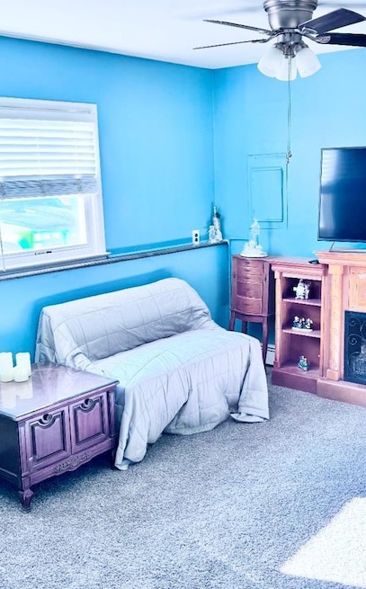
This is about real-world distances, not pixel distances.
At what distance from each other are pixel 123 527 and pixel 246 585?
681 mm

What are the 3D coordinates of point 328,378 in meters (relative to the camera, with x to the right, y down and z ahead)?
(1.04, 0.60, 4.49)

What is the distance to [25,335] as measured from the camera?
3891 millimetres

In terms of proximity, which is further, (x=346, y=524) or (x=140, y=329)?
(x=140, y=329)

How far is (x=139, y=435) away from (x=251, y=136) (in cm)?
277

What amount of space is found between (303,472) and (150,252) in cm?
207

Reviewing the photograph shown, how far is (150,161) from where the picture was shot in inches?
190

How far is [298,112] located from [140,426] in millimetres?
2765

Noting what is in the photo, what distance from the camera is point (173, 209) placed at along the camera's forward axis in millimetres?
5067

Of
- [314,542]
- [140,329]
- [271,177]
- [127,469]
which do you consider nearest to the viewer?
[314,542]

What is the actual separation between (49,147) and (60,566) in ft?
8.35

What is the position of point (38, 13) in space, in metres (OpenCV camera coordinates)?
(-0.73, -1.41, 3.23)

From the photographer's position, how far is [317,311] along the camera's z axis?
4846mm

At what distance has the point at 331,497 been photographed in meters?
3.09

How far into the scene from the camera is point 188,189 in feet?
17.0

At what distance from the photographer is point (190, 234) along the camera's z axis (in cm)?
527

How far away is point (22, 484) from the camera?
3.05 m

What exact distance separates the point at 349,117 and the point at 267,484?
275 centimetres

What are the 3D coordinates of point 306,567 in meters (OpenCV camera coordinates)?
(0.51, 1.12, 2.56)

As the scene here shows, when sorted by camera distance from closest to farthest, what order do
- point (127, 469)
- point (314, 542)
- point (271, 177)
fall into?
point (314, 542), point (127, 469), point (271, 177)

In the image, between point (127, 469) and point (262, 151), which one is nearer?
point (127, 469)

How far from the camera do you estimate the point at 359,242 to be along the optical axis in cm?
444

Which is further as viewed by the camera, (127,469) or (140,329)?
(140,329)
